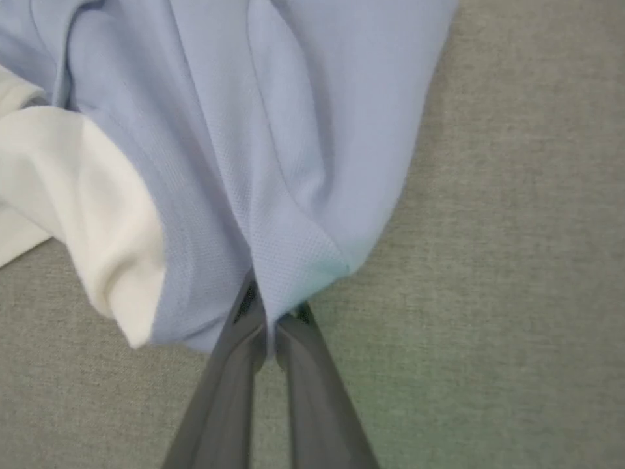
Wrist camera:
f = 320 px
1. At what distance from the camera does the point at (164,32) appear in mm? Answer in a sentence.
The point at (164,32) appears at a camera distance of 122 millimetres.
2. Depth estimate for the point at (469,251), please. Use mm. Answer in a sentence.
The camera's distance to the point at (469,251) comes out to 116 millimetres.
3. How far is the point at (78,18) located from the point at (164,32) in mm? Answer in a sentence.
The distance from the point at (78,18) to the point at (164,32) is 40 millimetres.
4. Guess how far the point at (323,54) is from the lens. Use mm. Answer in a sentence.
In camera coordinates, the point at (323,54) has a depth of 127 millimetres.
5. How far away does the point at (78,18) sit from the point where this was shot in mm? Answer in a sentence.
From where the picture was taken, the point at (78,18) is about 120 millimetres away.
